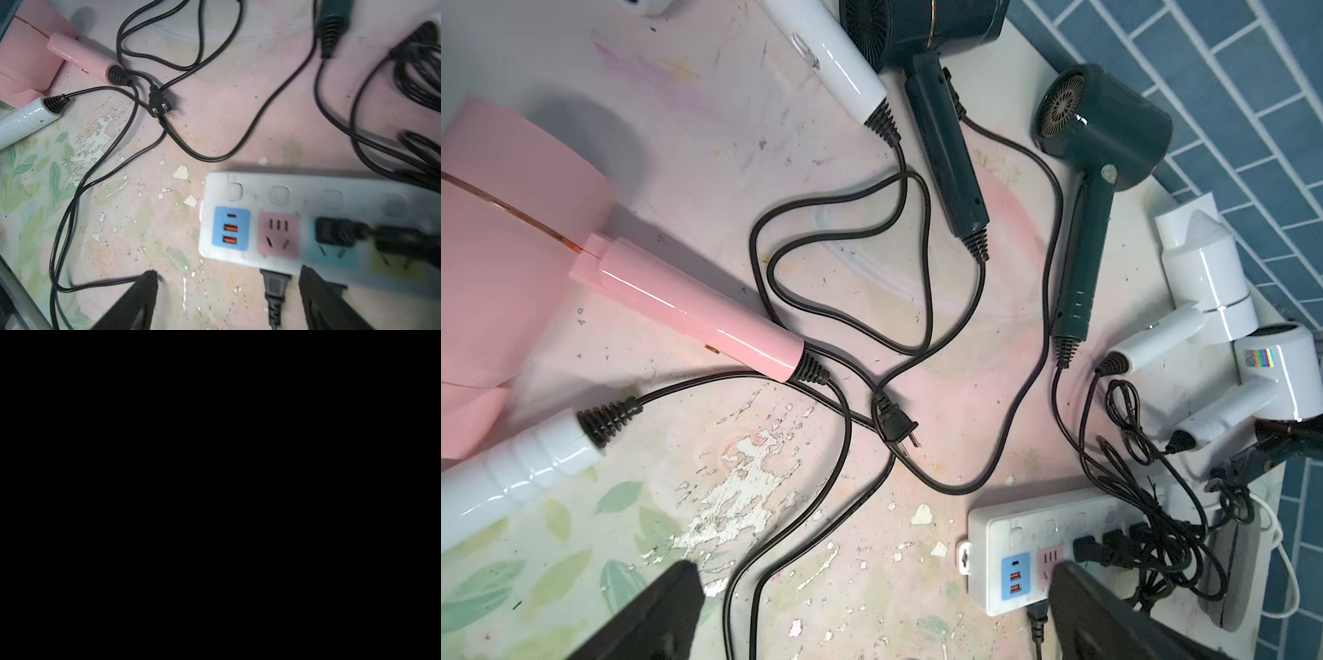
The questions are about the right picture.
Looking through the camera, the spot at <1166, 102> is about 41.9cm away.
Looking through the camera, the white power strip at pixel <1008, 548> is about 31.0cm away.
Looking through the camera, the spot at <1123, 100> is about 34.4cm away.
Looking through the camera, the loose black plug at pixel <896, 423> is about 28.6cm away.
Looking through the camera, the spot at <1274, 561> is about 57.6cm away.
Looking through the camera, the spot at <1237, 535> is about 45.6cm away.
